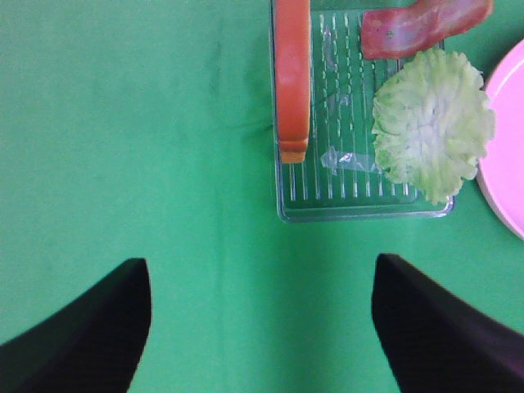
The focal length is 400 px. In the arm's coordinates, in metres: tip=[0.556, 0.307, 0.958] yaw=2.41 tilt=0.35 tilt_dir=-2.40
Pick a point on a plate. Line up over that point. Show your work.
Plate: at (501, 171)
Where the gripper would land: (245, 211)
Offset right in the image ≈ 0.220 m
Offset up in the image ≈ 0.038 m
Image right, in the arm's axes = (cos(yaw), sin(yaw)) = (cos(2.41), sin(2.41)) = (-0.744, 0.668)
Image up, in the arm's axes = (-sin(yaw), cos(yaw)) = (-0.668, -0.744)
Move = offset right * image right + offset up * image up = 0.220 * (-0.744, 0.668) + 0.038 * (-0.668, -0.744) = (-0.189, 0.119) m
Goal = tip + move = (0.556, 0.307) + (-0.189, 0.119) = (0.367, 0.426) m
Length of the move = sqrt((-0.189)^2 + 0.119^2) = 0.223 m
Lined up already (within 0.02 m)? 0.223 >= 0.02, so no
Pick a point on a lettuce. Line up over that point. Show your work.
Lettuce: at (434, 126)
Where the gripper would land: (245, 211)
Offset right in the image ≈ 0.148 m
Offset up in the image ≈ 0.071 m
Image right, in the arm's axes = (cos(yaw), sin(yaw)) = (cos(2.41), sin(2.41)) = (-0.744, 0.668)
Image up, in the arm's axes = (-sin(yaw), cos(yaw)) = (-0.668, -0.744)
Move = offset right * image right + offset up * image up = 0.148 * (-0.744, 0.668) + 0.071 * (-0.668, -0.744) = (-0.158, 0.046) m
Goal = tip + move = (0.556, 0.307) + (-0.158, 0.046) = (0.398, 0.353) m
Length of the move = sqrt((-0.158)^2 + 0.046^2) = 0.165 m
Lined up already (within 0.02 m)? 0.165 >= 0.02, so no
